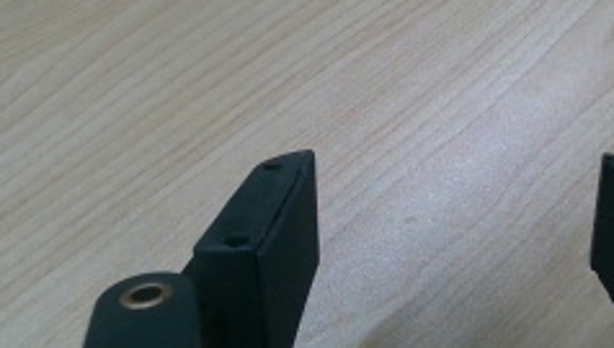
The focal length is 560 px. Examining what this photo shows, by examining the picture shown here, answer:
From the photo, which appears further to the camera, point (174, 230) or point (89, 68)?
point (89, 68)

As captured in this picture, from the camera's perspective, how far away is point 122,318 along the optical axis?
0.067 m

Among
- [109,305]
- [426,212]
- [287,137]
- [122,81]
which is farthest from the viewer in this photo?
[122,81]

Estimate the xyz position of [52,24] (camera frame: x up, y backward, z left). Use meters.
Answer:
(0.052, -0.209, 0.086)

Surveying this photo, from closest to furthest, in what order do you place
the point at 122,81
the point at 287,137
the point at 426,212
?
the point at 426,212
the point at 287,137
the point at 122,81

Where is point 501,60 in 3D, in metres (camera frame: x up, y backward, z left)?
(0.033, -0.157, -0.057)

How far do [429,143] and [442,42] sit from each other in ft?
0.123

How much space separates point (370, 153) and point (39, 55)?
0.120 metres

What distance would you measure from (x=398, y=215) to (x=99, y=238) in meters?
0.077

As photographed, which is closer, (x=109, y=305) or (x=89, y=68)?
(x=109, y=305)

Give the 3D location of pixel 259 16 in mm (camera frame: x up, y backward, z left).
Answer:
(52, -189, 15)

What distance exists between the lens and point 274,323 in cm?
7.7

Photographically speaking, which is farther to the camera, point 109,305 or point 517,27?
point 517,27

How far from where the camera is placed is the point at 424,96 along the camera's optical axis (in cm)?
15.6

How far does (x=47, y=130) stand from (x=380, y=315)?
116 mm

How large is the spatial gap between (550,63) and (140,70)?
126 millimetres

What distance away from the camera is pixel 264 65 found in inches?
6.94

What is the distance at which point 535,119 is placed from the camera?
14.3cm

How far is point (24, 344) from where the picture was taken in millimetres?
143

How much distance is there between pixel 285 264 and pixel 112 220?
0.287 ft

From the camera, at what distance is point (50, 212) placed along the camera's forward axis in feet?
0.535

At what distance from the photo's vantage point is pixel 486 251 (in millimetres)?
128

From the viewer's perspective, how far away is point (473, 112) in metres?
0.149
